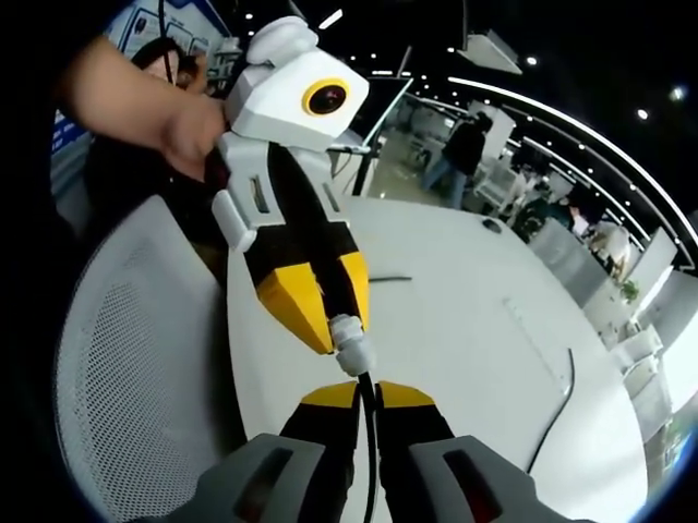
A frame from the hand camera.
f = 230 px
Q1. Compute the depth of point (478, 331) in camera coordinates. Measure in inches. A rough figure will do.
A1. approximately 16 inches

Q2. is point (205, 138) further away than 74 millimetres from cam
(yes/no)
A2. yes

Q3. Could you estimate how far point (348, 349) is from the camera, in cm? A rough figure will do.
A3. approximately 10 centimetres

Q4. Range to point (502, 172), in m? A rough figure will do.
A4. approximately 2.32 metres

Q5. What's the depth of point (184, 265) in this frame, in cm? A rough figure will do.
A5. approximately 25 centimetres

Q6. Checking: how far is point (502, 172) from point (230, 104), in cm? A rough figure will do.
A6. approximately 314 centimetres

